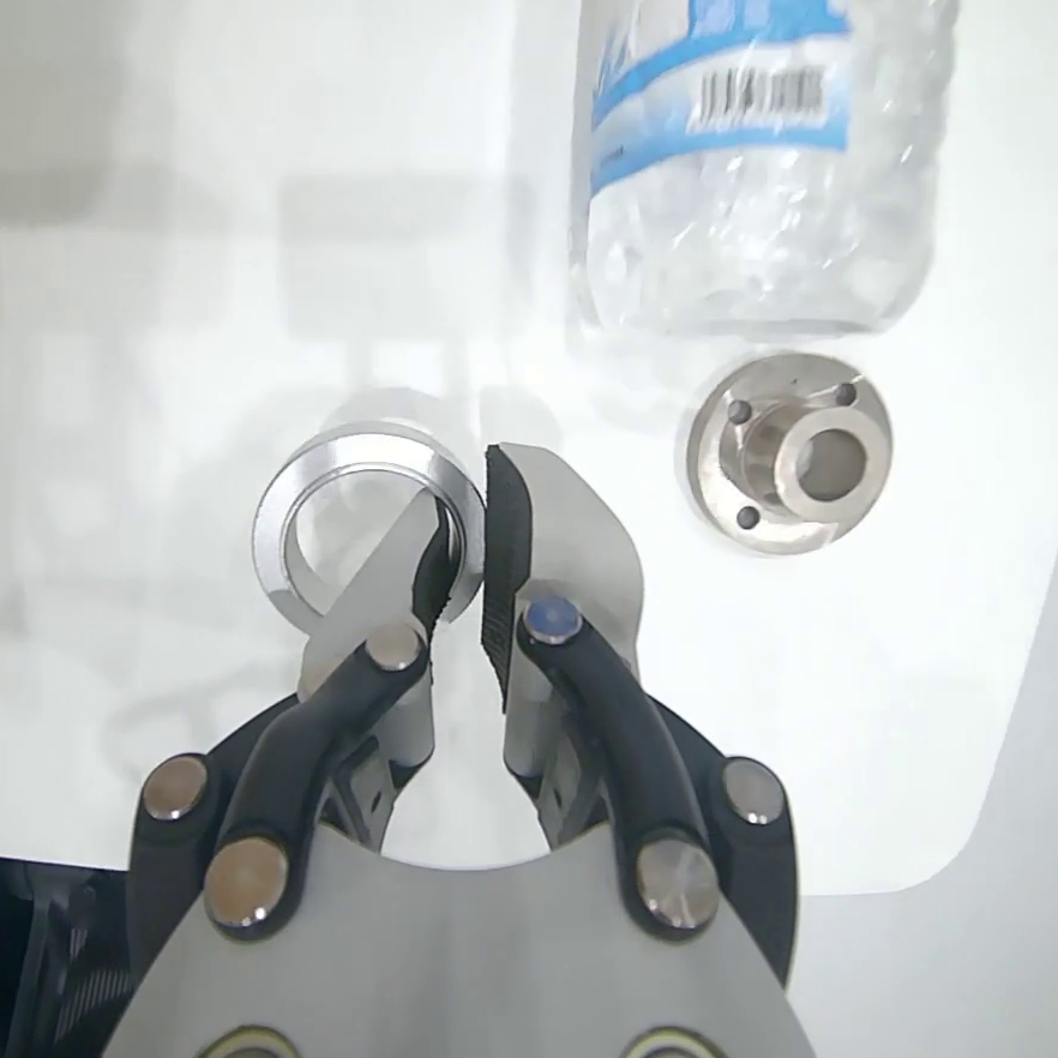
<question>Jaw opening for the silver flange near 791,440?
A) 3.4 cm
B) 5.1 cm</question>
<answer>B)</answer>
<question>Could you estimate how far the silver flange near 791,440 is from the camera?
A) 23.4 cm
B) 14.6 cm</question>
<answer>B)</answer>
